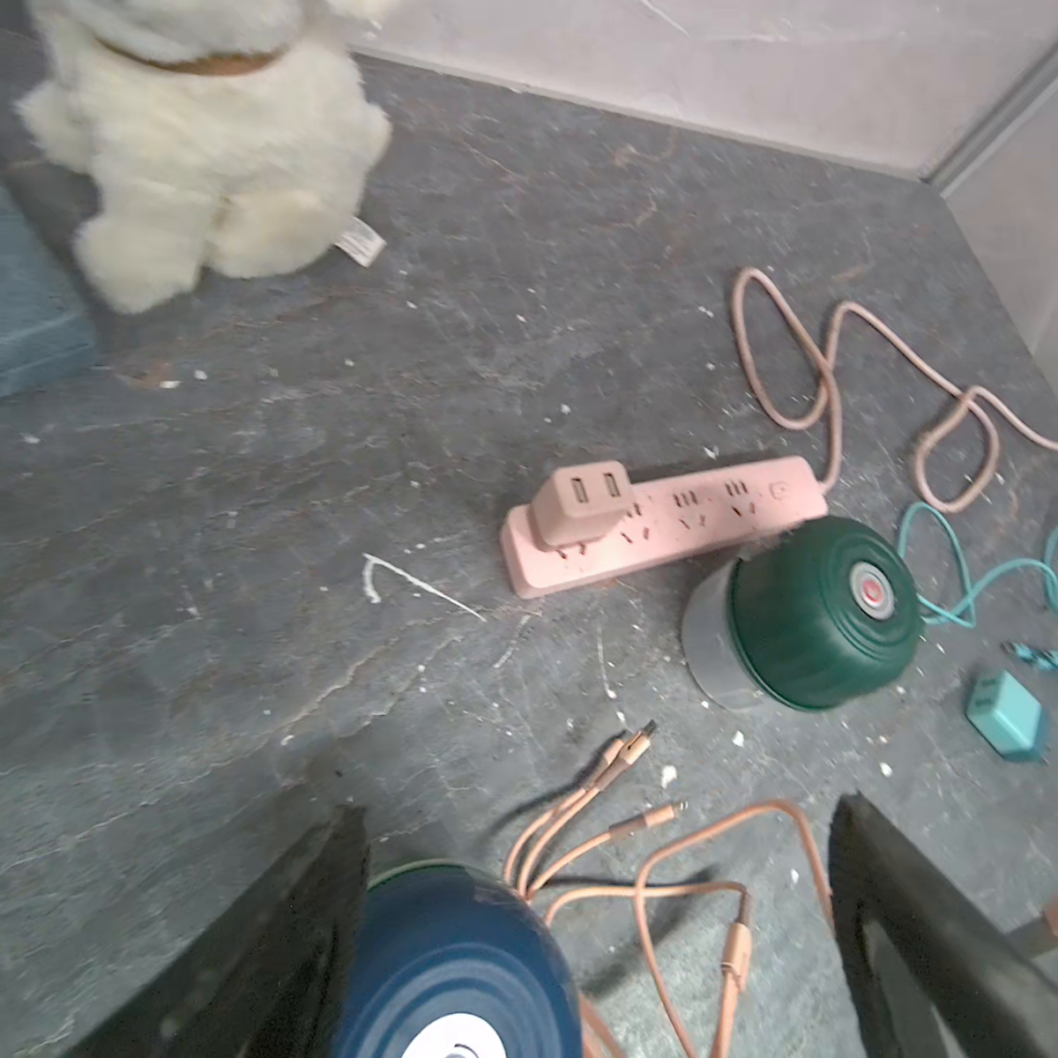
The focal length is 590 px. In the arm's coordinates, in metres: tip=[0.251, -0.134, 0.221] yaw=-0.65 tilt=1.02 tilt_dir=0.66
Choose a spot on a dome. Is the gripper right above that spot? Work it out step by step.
Dome: pixel (451, 972)
Spot straight below the gripper: (417, 848)
Offset right in the image ≈ -0.002 m
Offset up in the image ≈ -0.028 m
Image right, in the arm's axes = (cos(yaw), sin(yaw)) = (cos(-0.65), sin(-0.65)) = (0.796, -0.605)
Image up, in the arm's axes = (-sin(yaw), cos(yaw)) = (0.605, 0.796)
Move = offset right × image right + offset up × image up = -0.002 × (0.796, -0.605) + (-0.028) × (0.605, 0.796) = (-0.019, -0.021) m
Goal = tip + move = (0.251, -0.134) + (-0.019, -0.021) = (0.232, -0.155) m
Length of the move = √((-0.019)² + (-0.021)²) = 0.028 m
Lined up (within 0.02 m)? 0.028 ≥ 0.02, so no
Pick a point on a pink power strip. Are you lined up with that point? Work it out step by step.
Pink power strip: pixel (667, 522)
Spot straight below the gripper: (417, 848)
Offset right in the image ≈ 0.119 m
Offset up in the image ≈ 0.161 m
Image right, in the arm's axes = (cos(yaw), sin(yaw)) = (cos(-0.65), sin(-0.65)) = (0.796, -0.605)
Image up, in the arm's axes = (-sin(yaw), cos(yaw)) = (0.605, 0.796)
Move = offset right × image right + offset up × image up = 0.119 × (0.796, -0.605) + 0.161 × (0.605, 0.796) = (0.192, 0.056) m
Goal = tip + move = (0.251, -0.134) + (0.192, 0.056) = (0.443, -0.078) m
Length of the move = √(0.192² + 0.056²) = 0.200 m
Lined up (within 0.02 m)? 0.200 ≥ 0.02, so no
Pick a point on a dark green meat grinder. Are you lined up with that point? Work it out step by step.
Dark green meat grinder: pixel (808, 614)
Spot straight below the gripper: (417, 848)
Offset right in the image ≈ 0.145 m
Offset up in the image ≈ 0.087 m
Image right, in the arm's axes = (cos(yaw), sin(yaw)) = (cos(-0.65), sin(-0.65)) = (0.796, -0.605)
Image up, in the arm's axes = (-sin(yaw), cos(yaw)) = (0.605, 0.796)
Move = offset right × image right + offset up × image up = 0.145 × (0.796, -0.605) + 0.087 × (0.605, 0.796) = (0.168, -0.018) m
Goal = tip + move = (0.251, -0.134) + (0.168, -0.018) = (0.419, -0.152) m
Length of the move = √(0.168² + (-0.018)²) = 0.169 m
Lined up (within 0.02 m)? 0.169 ≥ 0.02, so no
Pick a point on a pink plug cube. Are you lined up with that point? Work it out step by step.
Pink plug cube: pixel (584, 500)
Spot straight below the gripper: (417, 848)
Offset right in the image ≈ 0.048 m
Offset up in the image ≈ 0.137 m
Image right, in the arm's axes = (cos(yaw), sin(yaw)) = (cos(-0.65), sin(-0.65)) = (0.796, -0.605)
Image up, in the arm's axes = (-sin(yaw), cos(yaw)) = (0.605, 0.796)
Move = offset right × image right + offset up × image up = 0.048 × (0.796, -0.605) + 0.137 × (0.605, 0.796) = (0.121, 0.080) m
Goal = tip + move = (0.251, -0.134) + (0.121, 0.080) = (0.372, -0.054) m
Length of the move = √(0.121² + 0.080²) = 0.145 m
Lined up (within 0.02 m)? 0.145 ≥ 0.02, so no
